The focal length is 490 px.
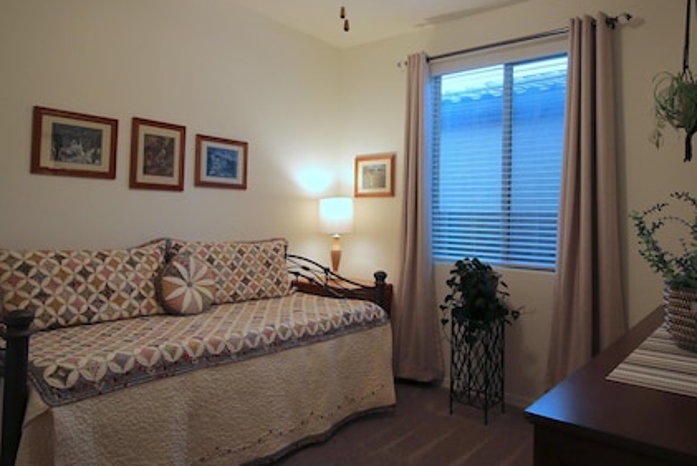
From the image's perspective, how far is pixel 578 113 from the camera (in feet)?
9.65

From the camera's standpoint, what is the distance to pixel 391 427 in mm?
2908

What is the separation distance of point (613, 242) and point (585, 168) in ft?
1.53

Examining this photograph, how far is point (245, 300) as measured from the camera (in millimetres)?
3221

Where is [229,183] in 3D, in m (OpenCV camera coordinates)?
(-0.84, -0.36, 3.50)

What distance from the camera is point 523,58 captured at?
329 centimetres

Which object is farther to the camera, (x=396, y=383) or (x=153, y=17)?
(x=396, y=383)

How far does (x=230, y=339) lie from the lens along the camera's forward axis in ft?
7.65

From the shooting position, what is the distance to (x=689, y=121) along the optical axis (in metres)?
2.21

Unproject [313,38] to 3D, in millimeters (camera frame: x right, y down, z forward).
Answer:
(-288, -1631, 4068)

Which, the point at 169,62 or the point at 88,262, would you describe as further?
the point at 169,62

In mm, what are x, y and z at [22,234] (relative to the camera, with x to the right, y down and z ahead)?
(-1656, 3, 2559)

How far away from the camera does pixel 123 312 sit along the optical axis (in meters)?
2.63

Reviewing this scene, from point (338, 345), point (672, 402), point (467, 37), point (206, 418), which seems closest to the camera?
point (672, 402)

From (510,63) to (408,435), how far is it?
2517mm

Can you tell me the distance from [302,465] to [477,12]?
3121mm

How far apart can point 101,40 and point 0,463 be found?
85.9 inches

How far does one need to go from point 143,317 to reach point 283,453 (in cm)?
103

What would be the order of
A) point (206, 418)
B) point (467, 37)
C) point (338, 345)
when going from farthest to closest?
point (467, 37), point (338, 345), point (206, 418)

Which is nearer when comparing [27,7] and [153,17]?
[27,7]

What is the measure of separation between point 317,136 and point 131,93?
154 cm

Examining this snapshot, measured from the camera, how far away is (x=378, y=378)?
9.99 ft

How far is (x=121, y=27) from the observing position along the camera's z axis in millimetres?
2910
